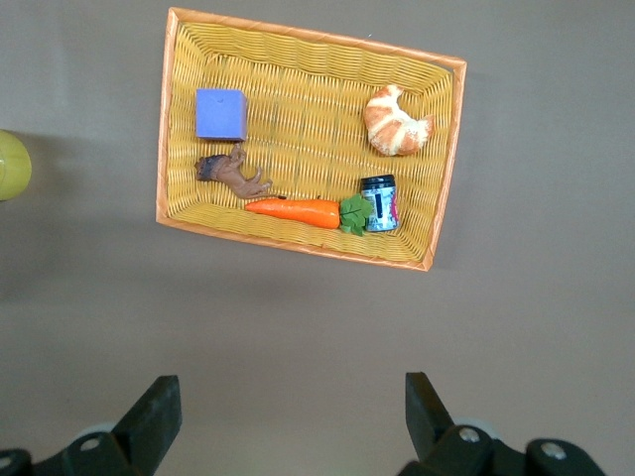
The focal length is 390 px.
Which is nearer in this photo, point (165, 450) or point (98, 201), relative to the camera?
point (165, 450)

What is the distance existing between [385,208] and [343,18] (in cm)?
28.1

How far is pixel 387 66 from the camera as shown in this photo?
51.5cm

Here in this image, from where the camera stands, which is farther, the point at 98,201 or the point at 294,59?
the point at 98,201

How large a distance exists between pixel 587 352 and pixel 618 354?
0.049 meters

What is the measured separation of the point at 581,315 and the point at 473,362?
186mm

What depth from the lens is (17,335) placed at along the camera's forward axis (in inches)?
24.50

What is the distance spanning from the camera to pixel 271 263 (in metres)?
0.601

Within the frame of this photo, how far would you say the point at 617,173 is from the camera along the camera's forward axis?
1.879ft

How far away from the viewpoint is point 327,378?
2.059 feet

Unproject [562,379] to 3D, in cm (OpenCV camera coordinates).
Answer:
(39.7, 22.9, 62.3)

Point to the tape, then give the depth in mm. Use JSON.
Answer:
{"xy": [12, 165], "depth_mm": 555}

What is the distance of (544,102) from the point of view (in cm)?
56.0

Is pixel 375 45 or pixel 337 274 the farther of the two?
pixel 337 274

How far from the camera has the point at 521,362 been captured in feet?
2.033

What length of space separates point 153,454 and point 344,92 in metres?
0.529

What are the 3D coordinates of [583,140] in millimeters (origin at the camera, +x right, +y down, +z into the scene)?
(394, -148, 567)

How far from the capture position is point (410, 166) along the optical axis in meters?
0.570
